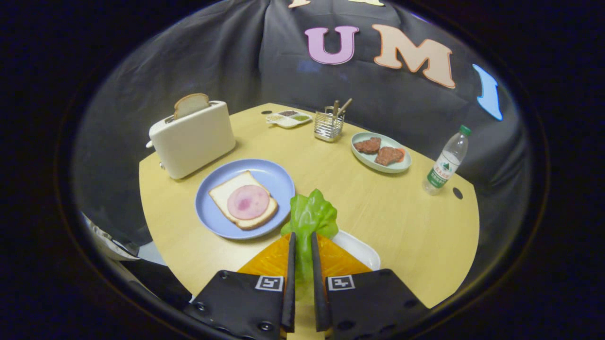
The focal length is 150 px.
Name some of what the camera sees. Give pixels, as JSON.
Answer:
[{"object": "white tray", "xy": [363, 250]}]

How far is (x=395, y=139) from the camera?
0.623 metres

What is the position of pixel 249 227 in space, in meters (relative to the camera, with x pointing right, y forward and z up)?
(-0.099, 0.241, -0.101)

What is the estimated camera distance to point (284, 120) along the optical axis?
585 millimetres

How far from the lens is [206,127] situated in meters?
0.313

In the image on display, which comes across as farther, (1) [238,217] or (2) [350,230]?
(2) [350,230]

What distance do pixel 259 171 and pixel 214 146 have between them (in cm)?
16.2

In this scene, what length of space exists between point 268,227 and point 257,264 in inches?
6.81

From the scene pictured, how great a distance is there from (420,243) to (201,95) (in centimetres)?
64.9

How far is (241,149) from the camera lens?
450mm

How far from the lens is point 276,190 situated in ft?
1.064

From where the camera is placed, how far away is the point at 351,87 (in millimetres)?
579

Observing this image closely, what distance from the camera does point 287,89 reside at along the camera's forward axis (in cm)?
75.6

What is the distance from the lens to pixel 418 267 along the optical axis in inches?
7.91

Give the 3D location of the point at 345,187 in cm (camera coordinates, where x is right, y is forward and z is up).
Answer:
(9.4, 36.4, -3.2)

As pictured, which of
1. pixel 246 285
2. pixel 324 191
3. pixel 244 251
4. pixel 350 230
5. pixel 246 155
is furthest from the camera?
pixel 246 155

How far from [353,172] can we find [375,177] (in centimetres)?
6.1

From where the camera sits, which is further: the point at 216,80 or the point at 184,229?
the point at 216,80
